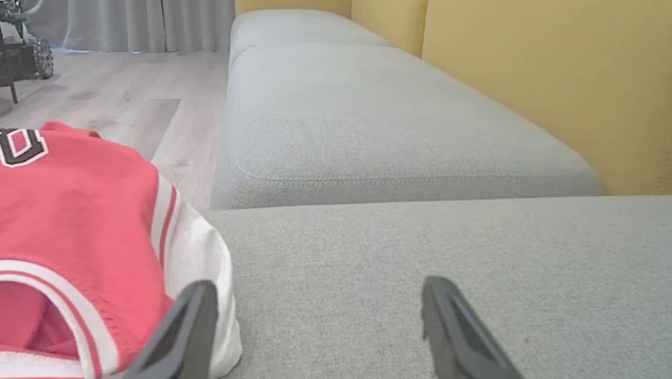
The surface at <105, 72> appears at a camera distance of 301.6 cm.
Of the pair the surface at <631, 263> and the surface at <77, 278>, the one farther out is the surface at <631, 263>.
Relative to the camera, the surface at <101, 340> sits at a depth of 20.0 cm.
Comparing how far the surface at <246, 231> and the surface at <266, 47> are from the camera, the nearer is the surface at <246, 231>.
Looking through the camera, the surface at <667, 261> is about 40.7 cm away.
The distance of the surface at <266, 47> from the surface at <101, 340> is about 148.0 cm.
